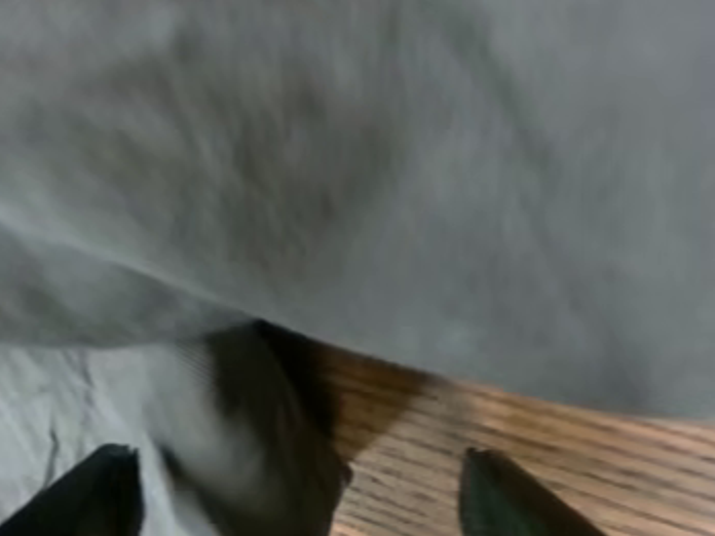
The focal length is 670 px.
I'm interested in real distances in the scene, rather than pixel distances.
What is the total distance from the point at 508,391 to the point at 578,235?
24 mm

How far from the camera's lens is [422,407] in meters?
0.10

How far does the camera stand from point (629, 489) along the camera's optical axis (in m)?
0.10

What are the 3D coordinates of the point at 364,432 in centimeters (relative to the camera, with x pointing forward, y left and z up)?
(11.0, -0.1, -2.6)

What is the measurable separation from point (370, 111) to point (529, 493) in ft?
0.17

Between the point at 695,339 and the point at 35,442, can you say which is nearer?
the point at 695,339

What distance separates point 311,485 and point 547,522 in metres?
0.04

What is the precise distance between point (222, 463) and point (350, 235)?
39 mm

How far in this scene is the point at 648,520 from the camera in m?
0.10

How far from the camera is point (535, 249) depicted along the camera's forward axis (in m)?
0.09

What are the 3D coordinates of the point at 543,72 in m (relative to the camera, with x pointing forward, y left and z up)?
(0.085, -0.023, 0.025)

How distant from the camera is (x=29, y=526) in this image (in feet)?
0.21

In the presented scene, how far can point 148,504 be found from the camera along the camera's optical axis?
0.13 meters

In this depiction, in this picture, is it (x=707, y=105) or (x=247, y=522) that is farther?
(x=247, y=522)

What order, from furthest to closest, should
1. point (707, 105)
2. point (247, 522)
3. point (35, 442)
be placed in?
point (35, 442) > point (247, 522) > point (707, 105)

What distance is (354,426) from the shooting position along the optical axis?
0.11 meters

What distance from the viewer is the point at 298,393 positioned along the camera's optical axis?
109 mm

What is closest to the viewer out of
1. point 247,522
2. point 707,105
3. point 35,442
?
point 707,105

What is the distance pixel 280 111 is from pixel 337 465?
5.7 centimetres

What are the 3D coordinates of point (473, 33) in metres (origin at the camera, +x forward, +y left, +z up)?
(0.086, -0.015, 0.030)

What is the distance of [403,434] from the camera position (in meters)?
0.11

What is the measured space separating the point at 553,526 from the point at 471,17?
0.06 metres
